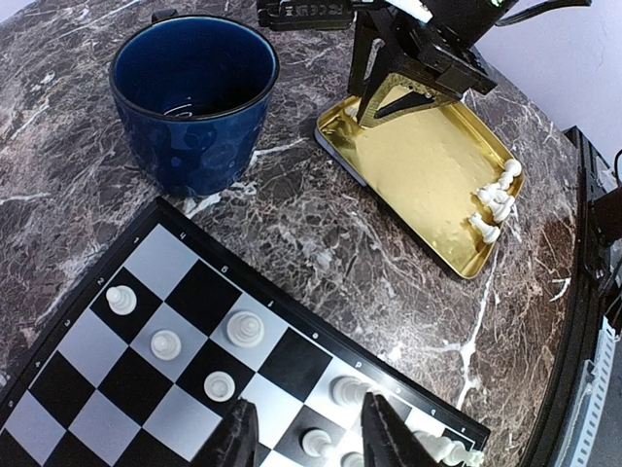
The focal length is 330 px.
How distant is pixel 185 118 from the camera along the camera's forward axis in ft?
0.438

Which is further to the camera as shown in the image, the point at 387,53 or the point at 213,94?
the point at 213,94

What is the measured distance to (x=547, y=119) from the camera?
400 mm

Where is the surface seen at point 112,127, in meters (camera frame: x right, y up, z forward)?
(-0.144, 0.080, 0.215)

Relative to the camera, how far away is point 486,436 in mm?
184

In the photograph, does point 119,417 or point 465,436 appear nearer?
point 119,417

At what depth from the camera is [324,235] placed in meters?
0.227

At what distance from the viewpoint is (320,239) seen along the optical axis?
22.5cm

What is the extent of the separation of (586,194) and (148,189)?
0.519 metres

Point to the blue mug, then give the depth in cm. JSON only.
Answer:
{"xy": [192, 102], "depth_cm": 22.4}

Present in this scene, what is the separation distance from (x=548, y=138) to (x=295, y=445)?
1.600 feet

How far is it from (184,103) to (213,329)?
159 mm

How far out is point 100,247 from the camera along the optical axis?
0.184m

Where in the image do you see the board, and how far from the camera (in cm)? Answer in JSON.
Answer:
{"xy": [194, 292], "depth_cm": 17.5}

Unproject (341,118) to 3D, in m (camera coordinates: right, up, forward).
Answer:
(0.033, 0.098, 0.268)

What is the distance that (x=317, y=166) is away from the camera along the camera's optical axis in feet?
0.808

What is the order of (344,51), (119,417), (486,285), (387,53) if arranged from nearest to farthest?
(119,417) → (387,53) → (486,285) → (344,51)

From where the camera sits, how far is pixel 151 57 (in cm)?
16.6

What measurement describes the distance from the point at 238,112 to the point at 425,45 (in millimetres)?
105
